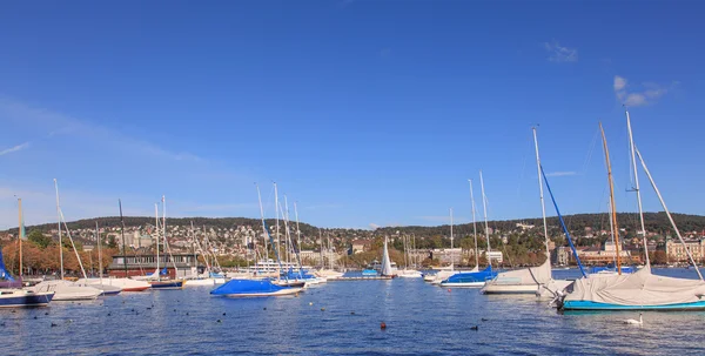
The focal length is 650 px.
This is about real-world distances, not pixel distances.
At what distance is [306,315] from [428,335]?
52.0ft

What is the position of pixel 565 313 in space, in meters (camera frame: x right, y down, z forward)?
(15.29, 9.69, 46.84)

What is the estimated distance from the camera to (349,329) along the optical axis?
138 ft

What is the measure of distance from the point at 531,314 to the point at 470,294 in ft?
89.7

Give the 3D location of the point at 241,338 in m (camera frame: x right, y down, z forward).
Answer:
(-6.48, 9.40, 38.16)

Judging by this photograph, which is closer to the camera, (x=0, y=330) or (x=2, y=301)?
(x=0, y=330)

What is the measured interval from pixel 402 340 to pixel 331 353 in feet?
18.3

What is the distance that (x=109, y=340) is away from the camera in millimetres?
38656

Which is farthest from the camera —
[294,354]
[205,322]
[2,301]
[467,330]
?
[2,301]

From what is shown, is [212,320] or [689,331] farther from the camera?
[212,320]

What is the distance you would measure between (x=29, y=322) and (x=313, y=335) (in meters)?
23.5

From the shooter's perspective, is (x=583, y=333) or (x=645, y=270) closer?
(x=583, y=333)

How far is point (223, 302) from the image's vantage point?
219ft

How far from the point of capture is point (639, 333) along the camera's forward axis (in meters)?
36.1

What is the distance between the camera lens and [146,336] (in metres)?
40.2

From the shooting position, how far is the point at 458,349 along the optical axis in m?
33.0

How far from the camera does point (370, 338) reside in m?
37.3

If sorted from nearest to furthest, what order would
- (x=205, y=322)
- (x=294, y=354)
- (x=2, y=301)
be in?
(x=294, y=354) < (x=205, y=322) < (x=2, y=301)

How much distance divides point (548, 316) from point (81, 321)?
34.4 meters

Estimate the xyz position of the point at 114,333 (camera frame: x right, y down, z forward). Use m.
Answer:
(-15.32, 9.98, 42.06)

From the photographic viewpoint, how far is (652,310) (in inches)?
1796

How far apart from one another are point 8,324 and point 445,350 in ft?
108

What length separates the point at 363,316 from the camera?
166ft
